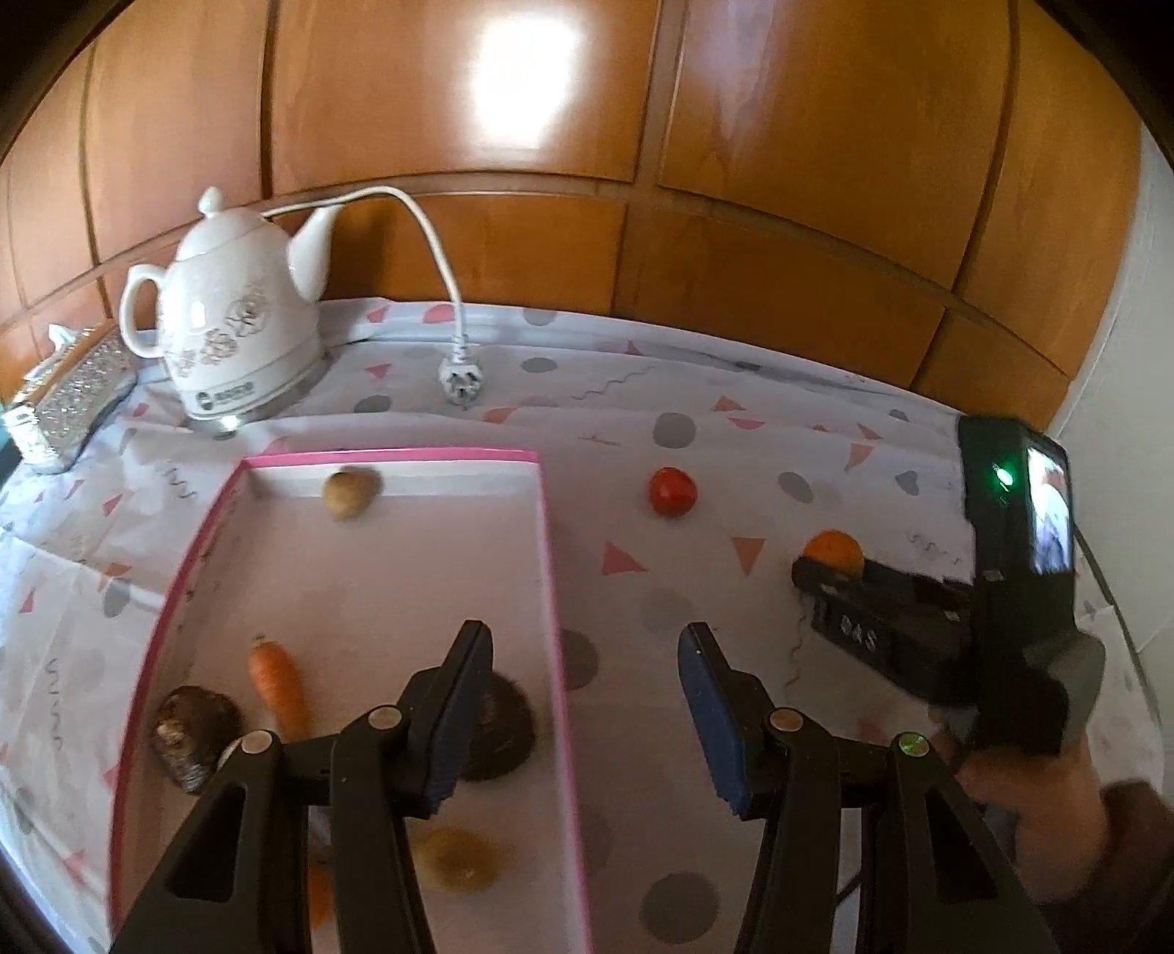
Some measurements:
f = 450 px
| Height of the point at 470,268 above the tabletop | 6.1 cm |
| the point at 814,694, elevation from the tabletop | 0.0 cm |
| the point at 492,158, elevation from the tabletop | 17.3 cm |
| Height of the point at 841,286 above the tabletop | 11.6 cm |
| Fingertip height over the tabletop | 6.5 cm |
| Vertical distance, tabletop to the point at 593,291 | 4.8 cm |
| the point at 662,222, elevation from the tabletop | 12.8 cm |
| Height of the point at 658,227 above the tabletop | 12.3 cm |
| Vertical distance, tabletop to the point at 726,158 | 20.7 cm |
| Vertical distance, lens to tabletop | 18.2 cm |
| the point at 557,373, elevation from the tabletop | 0.0 cm |
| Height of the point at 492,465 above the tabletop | 2.6 cm |
